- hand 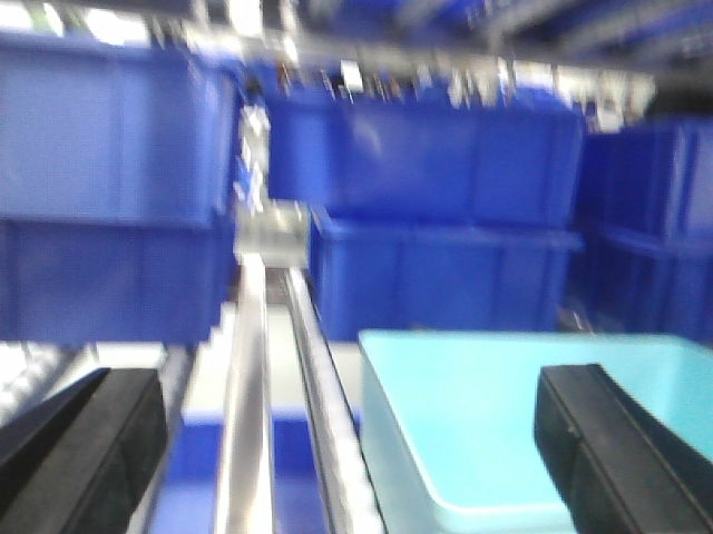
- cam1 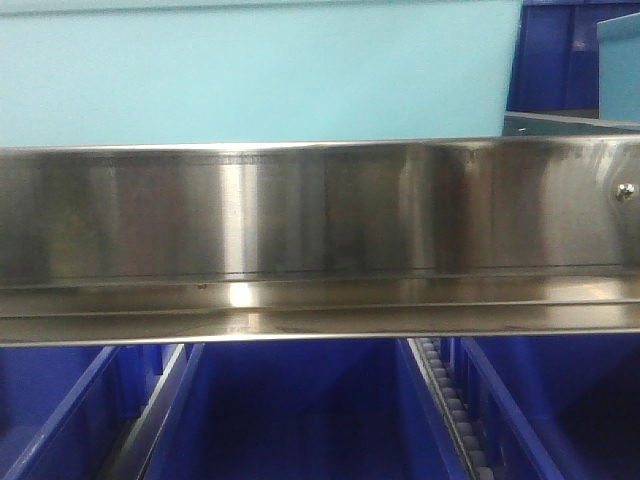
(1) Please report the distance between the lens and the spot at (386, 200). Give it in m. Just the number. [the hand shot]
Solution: 0.763
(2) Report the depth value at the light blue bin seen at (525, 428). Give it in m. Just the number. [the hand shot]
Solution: 0.514
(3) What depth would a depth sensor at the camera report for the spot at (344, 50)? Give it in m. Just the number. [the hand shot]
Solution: 0.983
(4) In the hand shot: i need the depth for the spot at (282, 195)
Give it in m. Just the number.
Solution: 0.775
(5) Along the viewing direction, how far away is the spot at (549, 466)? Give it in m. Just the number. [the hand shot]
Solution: 0.107
